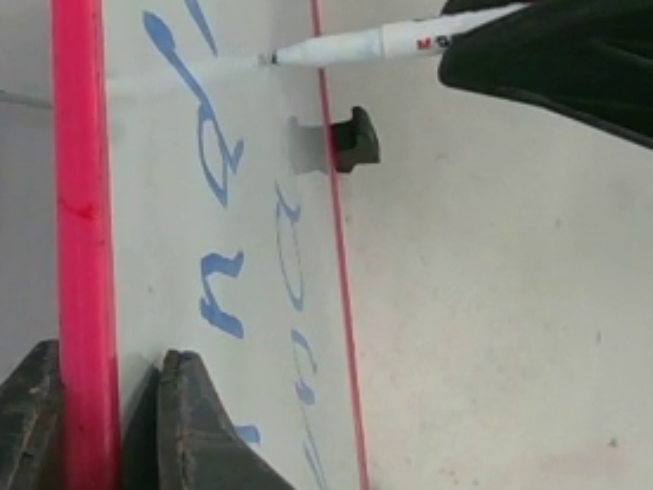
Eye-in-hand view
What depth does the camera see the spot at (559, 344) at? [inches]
19.6in
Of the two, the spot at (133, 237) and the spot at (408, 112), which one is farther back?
the spot at (408, 112)
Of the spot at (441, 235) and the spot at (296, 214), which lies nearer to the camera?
the spot at (296, 214)
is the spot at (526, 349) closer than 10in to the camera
no
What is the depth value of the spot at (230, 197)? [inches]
8.4in
